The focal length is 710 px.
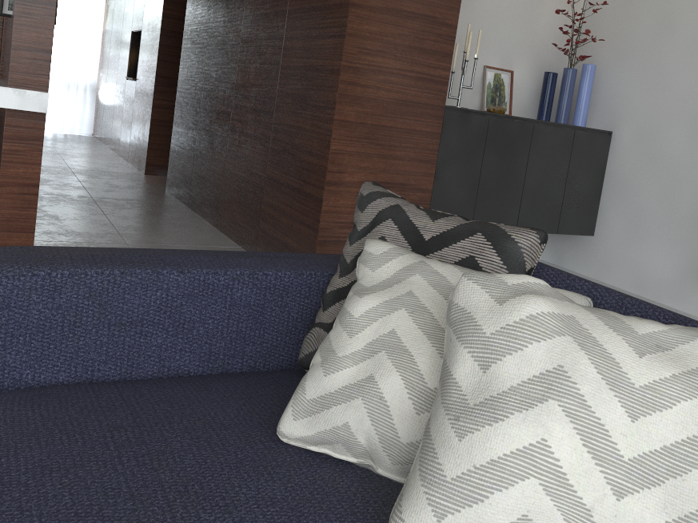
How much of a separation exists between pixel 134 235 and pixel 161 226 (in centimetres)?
35

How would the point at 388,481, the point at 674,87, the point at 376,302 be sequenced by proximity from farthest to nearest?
the point at 674,87, the point at 376,302, the point at 388,481

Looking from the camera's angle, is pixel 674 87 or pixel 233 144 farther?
pixel 233 144

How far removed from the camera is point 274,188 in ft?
11.5

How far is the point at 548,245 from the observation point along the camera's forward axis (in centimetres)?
421

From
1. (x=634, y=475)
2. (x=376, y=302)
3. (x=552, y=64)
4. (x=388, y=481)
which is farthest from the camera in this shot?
(x=552, y=64)

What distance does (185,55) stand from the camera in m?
5.16

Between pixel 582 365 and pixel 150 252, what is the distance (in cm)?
86

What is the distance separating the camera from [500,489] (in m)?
0.83

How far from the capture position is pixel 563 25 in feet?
12.8

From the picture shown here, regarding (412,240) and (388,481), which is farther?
(412,240)

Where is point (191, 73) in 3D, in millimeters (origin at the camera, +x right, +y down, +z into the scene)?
(-1135, -1355, 4993)

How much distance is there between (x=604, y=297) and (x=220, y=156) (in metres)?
3.45

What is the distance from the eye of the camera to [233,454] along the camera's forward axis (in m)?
1.05

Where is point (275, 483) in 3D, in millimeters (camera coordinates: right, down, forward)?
(-99, 299, 998)

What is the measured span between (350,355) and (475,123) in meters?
2.43

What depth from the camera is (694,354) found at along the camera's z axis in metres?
0.90

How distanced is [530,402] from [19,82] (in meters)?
1.81

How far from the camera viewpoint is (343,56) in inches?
114

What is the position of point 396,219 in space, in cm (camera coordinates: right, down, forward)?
(9, -8, 138)

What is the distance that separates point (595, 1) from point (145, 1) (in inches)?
175

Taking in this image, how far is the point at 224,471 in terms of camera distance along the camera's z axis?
39.6 inches

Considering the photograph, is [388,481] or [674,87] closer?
[388,481]
